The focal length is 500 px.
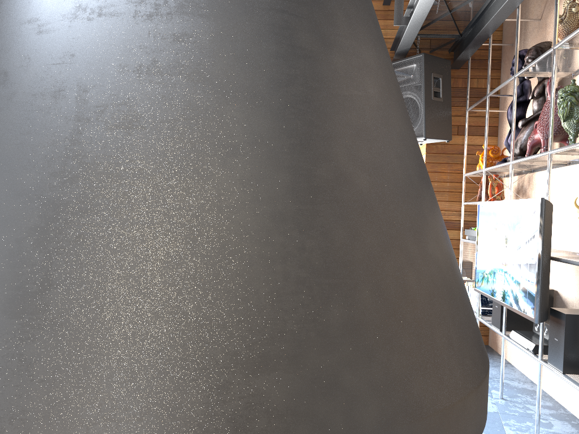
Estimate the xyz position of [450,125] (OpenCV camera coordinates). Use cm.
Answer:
(138, -78, 432)

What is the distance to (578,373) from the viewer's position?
2.50 m

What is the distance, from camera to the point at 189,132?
1.96ft

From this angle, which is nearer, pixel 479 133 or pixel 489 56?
pixel 489 56

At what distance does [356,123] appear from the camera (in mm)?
711

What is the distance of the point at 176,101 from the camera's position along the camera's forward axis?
0.61 metres

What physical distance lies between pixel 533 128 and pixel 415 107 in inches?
40.2

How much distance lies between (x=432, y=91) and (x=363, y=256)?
3786 millimetres

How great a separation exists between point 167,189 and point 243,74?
18 cm

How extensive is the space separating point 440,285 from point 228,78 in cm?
42

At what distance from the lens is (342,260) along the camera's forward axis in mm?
615

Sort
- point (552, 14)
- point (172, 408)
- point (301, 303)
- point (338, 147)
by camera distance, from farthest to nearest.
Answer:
point (552, 14) > point (338, 147) > point (301, 303) > point (172, 408)

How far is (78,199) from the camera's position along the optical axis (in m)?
0.56

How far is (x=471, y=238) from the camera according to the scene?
4167 mm

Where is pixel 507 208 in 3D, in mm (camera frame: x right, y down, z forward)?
(1307, -43, 3007)

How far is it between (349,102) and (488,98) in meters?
3.52

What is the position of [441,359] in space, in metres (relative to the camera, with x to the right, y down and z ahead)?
(0.20, 0.19, 0.67)

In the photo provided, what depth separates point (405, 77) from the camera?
4181 mm

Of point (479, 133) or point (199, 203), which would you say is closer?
point (199, 203)

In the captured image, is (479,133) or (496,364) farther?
(479,133)

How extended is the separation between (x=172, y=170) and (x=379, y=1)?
4.71 metres

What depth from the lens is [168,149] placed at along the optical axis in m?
0.59

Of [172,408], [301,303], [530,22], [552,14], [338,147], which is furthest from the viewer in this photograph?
[530,22]
